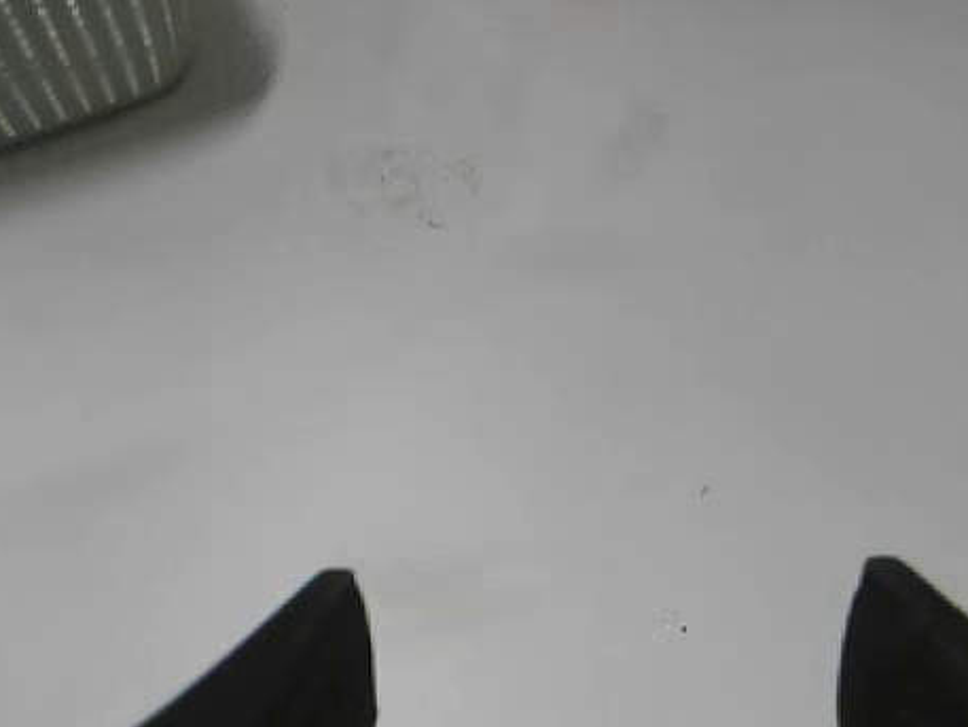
[request] What's the planar correction from the current tool axis to the basket at (58,51)?
A. 206 mm to the right and 40 mm down B. 206 mm to the left and 40 mm down C. 206 mm to the left and 40 mm up D. 206 mm to the right and 40 mm up
[reply] C. 206 mm to the left and 40 mm up
[request] tcp to the basket at (58,51) along the approach axis, how far
A. 107 mm B. 61 mm C. 333 mm D. 189 mm
[reply] C. 333 mm
